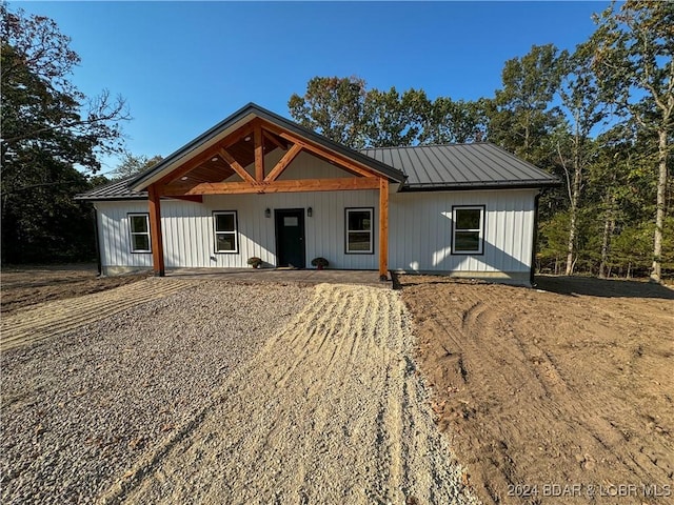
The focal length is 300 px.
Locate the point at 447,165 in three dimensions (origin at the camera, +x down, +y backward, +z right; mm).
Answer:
(-2974, -10117, 3767)

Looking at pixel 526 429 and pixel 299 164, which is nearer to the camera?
pixel 526 429

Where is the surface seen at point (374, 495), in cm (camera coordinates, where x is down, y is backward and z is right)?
(152, -184, 23)

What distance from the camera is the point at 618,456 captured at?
2.19 metres

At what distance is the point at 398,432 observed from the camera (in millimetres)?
2424

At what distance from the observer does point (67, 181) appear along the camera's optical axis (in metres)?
17.0

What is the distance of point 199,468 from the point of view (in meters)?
2.04

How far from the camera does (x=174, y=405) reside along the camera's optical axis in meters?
2.79

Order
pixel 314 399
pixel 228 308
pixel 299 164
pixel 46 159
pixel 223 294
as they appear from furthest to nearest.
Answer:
1. pixel 46 159
2. pixel 299 164
3. pixel 223 294
4. pixel 228 308
5. pixel 314 399

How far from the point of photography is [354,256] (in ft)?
32.2

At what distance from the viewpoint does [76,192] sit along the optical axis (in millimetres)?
17141

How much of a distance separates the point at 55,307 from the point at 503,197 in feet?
37.0

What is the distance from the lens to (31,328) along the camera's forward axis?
15.8 ft

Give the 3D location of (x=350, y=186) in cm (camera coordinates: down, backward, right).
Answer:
(-162, -727, 32)

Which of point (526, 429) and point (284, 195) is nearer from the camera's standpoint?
point (526, 429)

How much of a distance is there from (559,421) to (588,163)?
19976 millimetres

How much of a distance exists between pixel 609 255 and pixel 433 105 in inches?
662

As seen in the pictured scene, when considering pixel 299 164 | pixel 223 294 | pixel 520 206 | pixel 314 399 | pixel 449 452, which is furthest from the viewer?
pixel 299 164

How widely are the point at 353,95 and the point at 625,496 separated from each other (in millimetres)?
26380

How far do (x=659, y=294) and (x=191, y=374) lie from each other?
43.0ft

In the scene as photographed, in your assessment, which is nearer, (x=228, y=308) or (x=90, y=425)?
(x=90, y=425)

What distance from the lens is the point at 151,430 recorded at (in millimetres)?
2430

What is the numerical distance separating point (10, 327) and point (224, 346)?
153 inches
